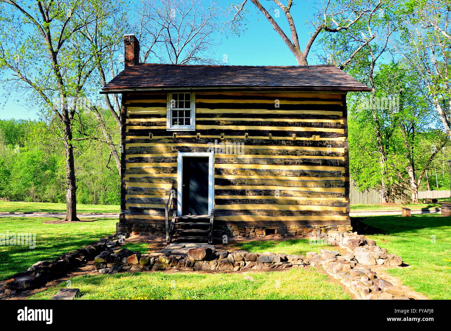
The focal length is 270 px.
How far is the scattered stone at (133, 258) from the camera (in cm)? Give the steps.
Edges: (127, 258), (140, 258)
Real size ~ 33.2 cm
Apparent size = 140 - 127 = 13 px
Depth = focal length * real size / apparent size = 270 * 33.2 / 13 = 689.5 cm
